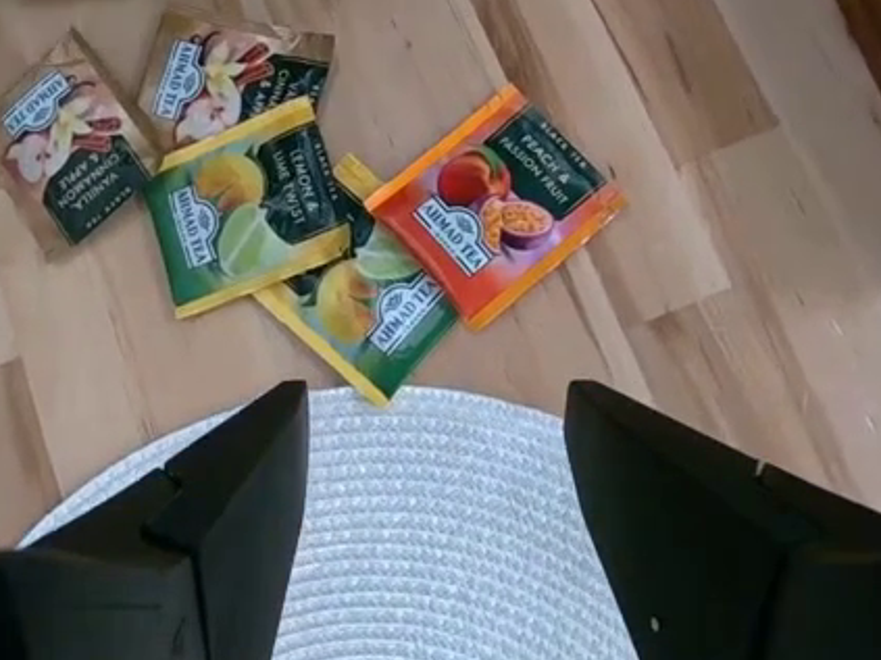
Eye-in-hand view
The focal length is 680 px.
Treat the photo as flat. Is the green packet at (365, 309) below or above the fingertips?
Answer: The green packet at (365, 309) appears above the fingertips in the photo.
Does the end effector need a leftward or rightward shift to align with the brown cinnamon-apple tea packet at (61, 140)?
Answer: Should be left.
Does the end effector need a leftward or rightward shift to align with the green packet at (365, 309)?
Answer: Should be left.
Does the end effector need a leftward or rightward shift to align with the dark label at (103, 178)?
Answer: Should be left.
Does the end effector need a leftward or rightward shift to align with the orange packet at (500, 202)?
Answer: Should be right.
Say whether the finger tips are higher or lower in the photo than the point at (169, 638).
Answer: In the photo, the finger tips appear higher than the point at (169, 638).
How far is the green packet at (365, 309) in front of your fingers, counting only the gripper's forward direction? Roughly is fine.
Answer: About 5 inches along the axis.
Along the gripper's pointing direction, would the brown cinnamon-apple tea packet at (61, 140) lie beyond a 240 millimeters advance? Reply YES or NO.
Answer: NO
